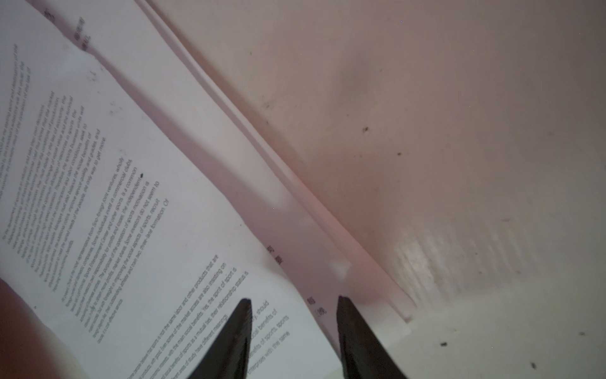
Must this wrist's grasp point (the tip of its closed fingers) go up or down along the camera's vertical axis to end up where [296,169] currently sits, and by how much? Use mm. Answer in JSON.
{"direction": "up", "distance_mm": 59}

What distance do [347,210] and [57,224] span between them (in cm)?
20.7

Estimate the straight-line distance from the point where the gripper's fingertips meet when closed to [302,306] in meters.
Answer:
0.023

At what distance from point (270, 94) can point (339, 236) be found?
71 mm

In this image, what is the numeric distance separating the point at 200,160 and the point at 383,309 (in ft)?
0.383

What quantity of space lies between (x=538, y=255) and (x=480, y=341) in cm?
4.2

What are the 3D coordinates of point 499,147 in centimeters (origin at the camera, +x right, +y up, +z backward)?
(7.9, 1.5, -8.1)

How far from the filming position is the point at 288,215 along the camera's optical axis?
0.108 m

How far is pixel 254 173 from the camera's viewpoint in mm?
108

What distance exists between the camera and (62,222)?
0.506 feet

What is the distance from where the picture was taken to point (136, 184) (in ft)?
0.425

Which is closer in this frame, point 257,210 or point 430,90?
point 430,90

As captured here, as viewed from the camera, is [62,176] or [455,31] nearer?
[455,31]

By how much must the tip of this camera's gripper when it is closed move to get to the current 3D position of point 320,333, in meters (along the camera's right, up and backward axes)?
(0.016, -0.022, -0.020)

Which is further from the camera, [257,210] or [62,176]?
[62,176]

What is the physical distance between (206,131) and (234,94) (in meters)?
0.024

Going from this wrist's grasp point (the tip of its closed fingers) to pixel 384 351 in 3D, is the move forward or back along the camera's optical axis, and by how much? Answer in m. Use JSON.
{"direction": "back", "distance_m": 0.030}

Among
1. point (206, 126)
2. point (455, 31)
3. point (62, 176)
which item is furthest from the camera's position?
point (62, 176)

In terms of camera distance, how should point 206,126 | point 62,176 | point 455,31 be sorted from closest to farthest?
point 455,31 < point 206,126 < point 62,176

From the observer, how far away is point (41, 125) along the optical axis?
0.471 feet

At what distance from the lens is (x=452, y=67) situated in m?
0.080

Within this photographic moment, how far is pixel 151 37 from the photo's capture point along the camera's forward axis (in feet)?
0.363

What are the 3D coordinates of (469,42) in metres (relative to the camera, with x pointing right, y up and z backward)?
(0.065, 0.050, -0.078)

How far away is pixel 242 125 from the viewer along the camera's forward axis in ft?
0.347

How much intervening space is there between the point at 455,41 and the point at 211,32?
0.341 feet

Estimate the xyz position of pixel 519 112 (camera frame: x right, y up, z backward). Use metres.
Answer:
(0.083, 0.026, -0.077)

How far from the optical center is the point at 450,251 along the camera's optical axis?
0.298ft
